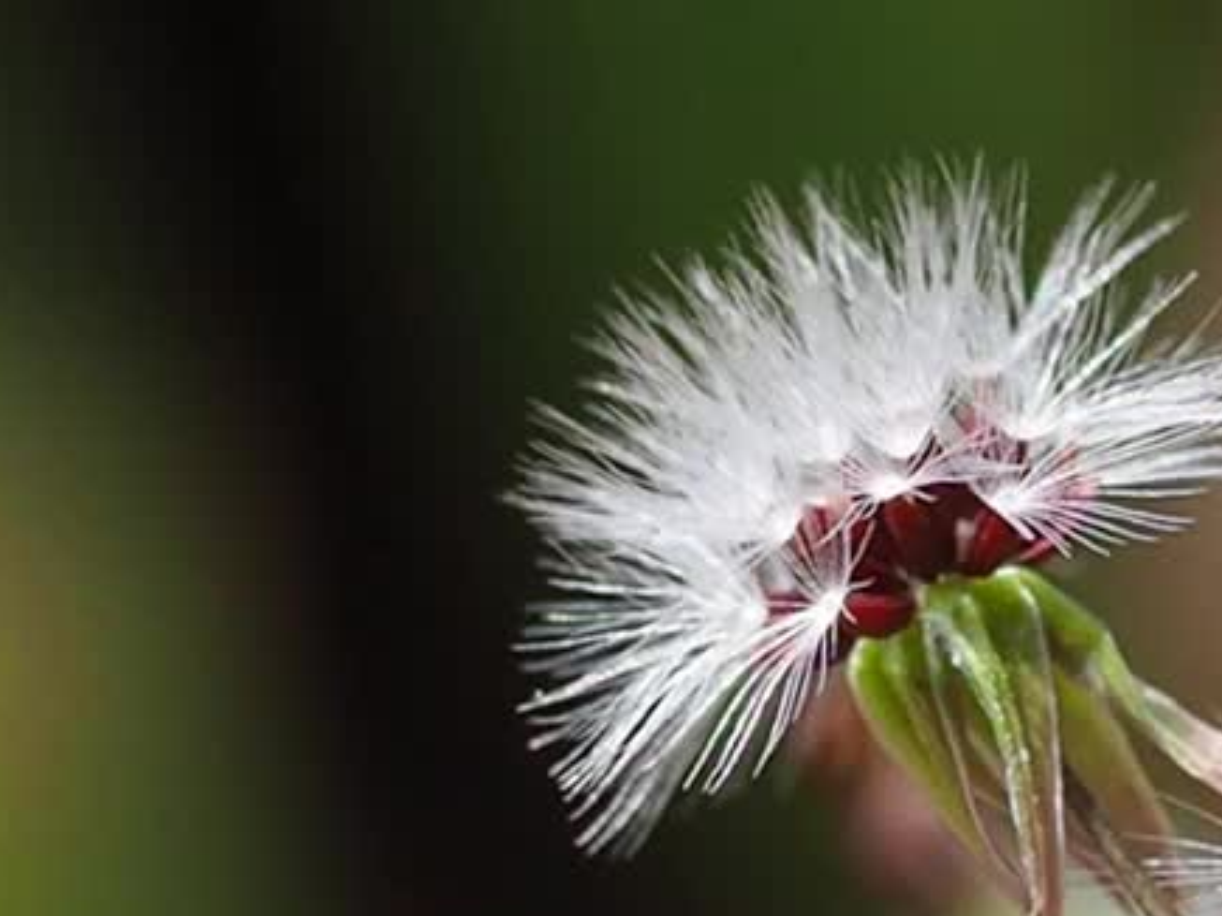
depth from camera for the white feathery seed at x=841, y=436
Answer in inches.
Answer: 4.6 in
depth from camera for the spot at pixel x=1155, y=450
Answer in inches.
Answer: 4.7 in
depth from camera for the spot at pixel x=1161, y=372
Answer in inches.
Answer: 4.7 in
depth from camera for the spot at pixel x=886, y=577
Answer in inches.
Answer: 4.6 in
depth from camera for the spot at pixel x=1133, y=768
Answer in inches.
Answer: 4.5 in
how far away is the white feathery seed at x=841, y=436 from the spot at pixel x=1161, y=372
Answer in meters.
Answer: 0.008 m
